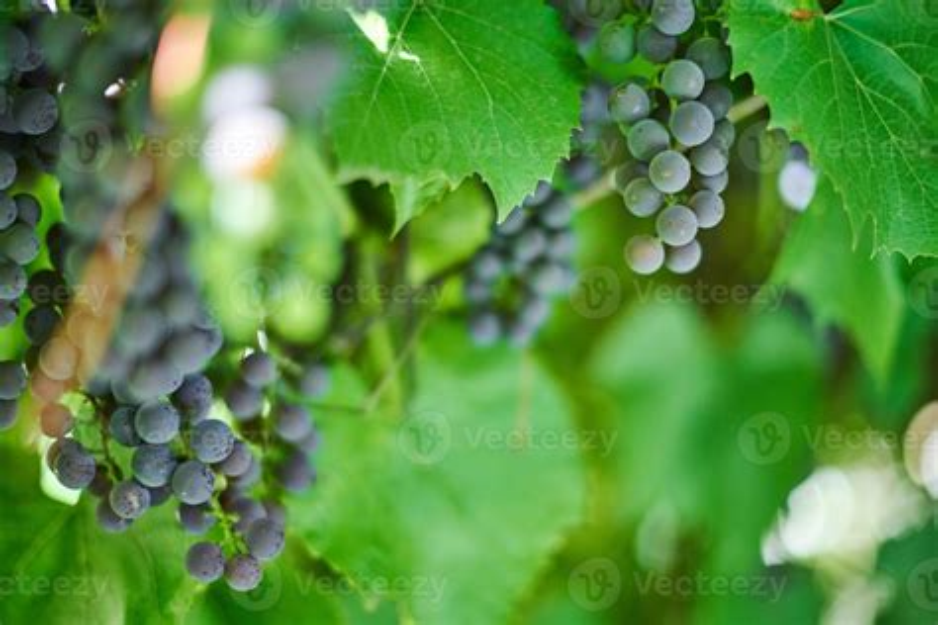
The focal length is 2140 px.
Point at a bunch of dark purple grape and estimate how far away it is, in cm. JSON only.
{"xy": [521, 269], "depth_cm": 89.4}
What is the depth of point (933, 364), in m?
1.155
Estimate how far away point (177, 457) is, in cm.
75.8
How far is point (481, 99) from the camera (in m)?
0.764
